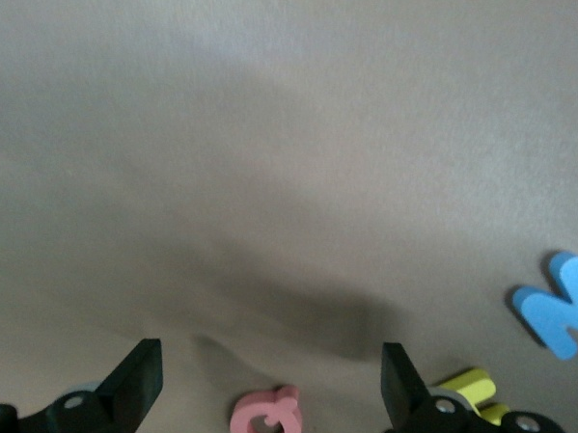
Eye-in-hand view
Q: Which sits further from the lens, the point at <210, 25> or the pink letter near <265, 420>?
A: pink letter near <265, 420>
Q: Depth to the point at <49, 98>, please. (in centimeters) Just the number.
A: 15.1
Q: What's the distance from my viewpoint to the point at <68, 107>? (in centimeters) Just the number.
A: 15.1
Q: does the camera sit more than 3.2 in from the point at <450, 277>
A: yes
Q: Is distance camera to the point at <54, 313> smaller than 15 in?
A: yes
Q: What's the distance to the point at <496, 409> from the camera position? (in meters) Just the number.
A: 0.157
